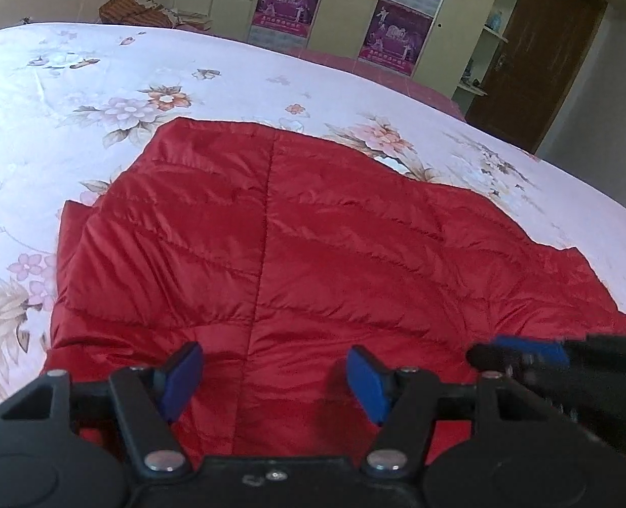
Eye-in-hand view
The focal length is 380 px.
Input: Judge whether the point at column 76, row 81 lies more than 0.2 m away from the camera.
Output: yes
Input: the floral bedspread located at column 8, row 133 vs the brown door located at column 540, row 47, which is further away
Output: the brown door
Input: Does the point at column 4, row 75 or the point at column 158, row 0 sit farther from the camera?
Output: the point at column 158, row 0
